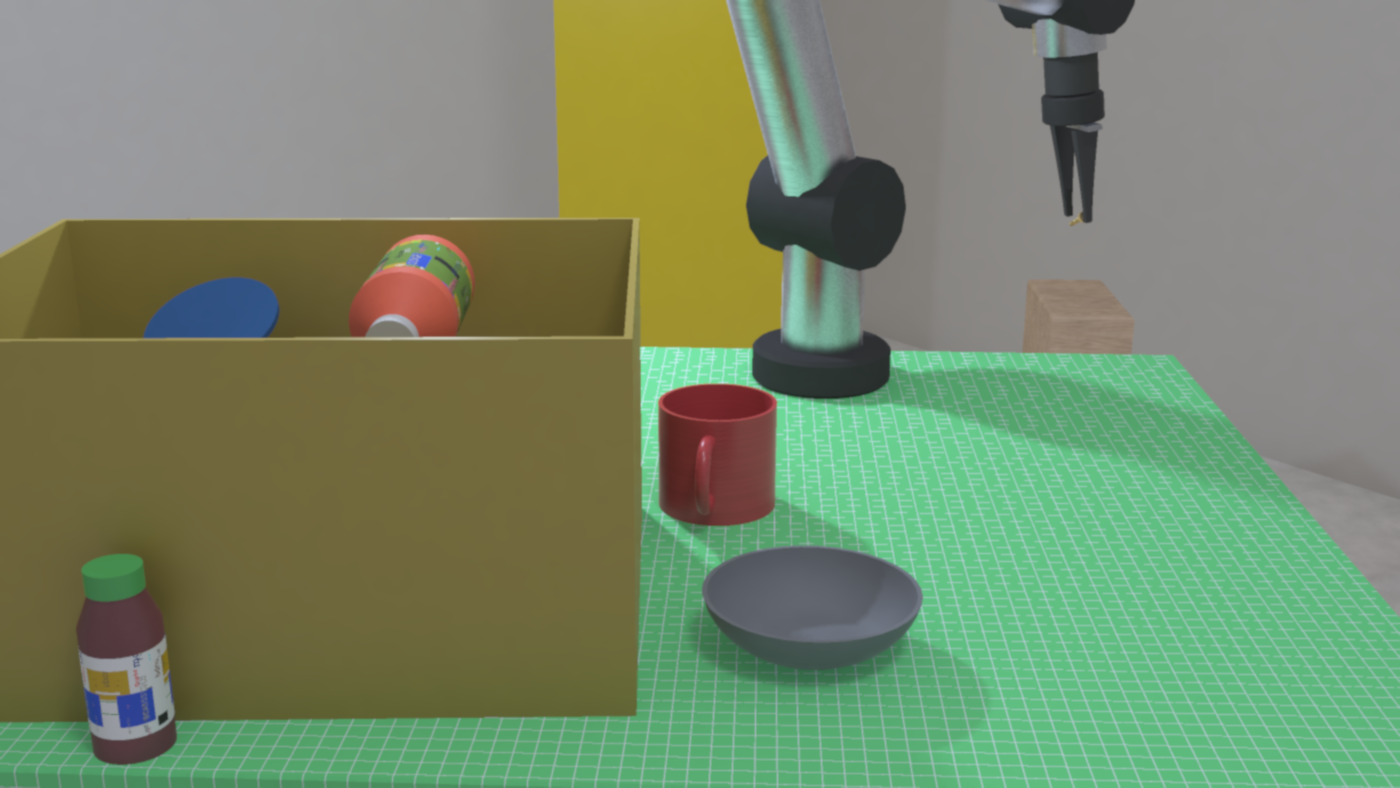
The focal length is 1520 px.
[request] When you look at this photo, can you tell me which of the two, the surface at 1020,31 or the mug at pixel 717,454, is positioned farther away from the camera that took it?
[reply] The surface at 1020,31
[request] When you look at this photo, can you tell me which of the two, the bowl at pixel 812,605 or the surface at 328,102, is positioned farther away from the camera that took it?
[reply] The surface at 328,102
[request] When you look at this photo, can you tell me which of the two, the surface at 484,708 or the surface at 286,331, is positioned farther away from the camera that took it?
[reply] The surface at 286,331
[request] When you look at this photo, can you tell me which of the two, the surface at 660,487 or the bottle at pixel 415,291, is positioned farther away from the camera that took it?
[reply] The surface at 660,487
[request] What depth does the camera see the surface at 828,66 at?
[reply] About 1.295 meters
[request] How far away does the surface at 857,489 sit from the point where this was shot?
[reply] About 1.174 meters
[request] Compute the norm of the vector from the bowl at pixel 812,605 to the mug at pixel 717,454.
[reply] About 0.161 meters
